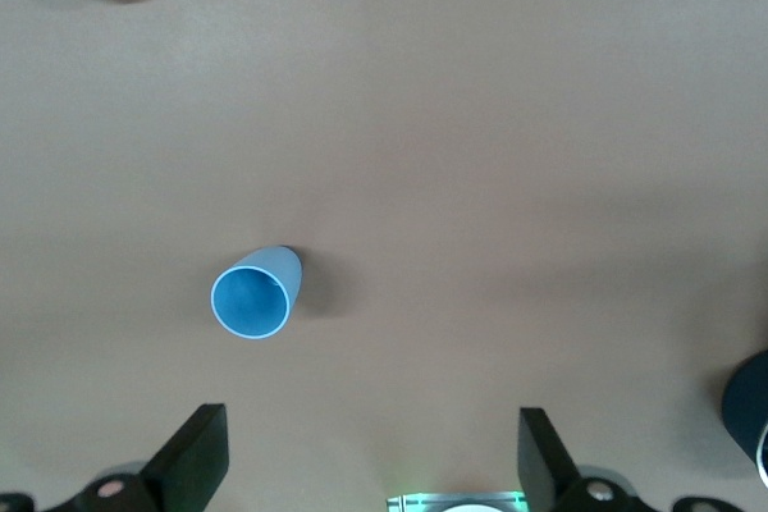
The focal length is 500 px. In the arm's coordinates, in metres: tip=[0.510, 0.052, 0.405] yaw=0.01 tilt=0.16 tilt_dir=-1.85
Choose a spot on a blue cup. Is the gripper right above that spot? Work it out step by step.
Blue cup: pixel (255, 293)
Spot straight below the gripper: (412, 197)
Offset right in the picture ≈ -0.175 m
Offset up in the picture ≈ -0.101 m
Picture right, in the arm's axes = (cos(yaw), sin(yaw)) = (cos(0.01), sin(0.01)) = (1.000, 0.010)
Picture up, in the arm's axes = (-sin(yaw), cos(yaw)) = (-0.010, 1.000)
Move = offset right * picture right + offset up * picture up = -0.175 * (1.000, 0.010) + (-0.101) * (-0.010, 1.000) = (-0.174, -0.103) m
Target = tip + move = (0.510, 0.052) + (-0.174, -0.103) = (0.336, -0.051) m
Length of the move = sqrt((-0.174)^2 + (-0.103)^2) = 0.202 m
Lined up (within 0.02 m)? 0.202 >= 0.02, so no
